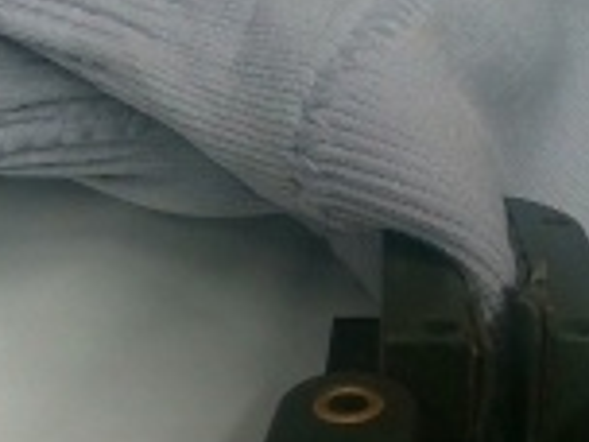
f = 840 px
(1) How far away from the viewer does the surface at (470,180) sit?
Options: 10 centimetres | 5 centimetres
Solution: 10 centimetres
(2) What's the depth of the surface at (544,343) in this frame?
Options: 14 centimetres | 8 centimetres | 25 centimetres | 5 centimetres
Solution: 8 centimetres
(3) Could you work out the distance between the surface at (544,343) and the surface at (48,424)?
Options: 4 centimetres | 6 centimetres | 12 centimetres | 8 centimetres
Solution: 8 centimetres
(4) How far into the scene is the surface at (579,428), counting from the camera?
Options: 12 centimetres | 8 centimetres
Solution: 8 centimetres
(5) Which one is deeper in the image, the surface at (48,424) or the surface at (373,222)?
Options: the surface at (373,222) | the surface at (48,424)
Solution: the surface at (48,424)
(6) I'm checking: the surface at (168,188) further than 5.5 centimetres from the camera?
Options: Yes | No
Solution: Yes
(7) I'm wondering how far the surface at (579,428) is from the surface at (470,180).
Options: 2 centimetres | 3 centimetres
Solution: 3 centimetres
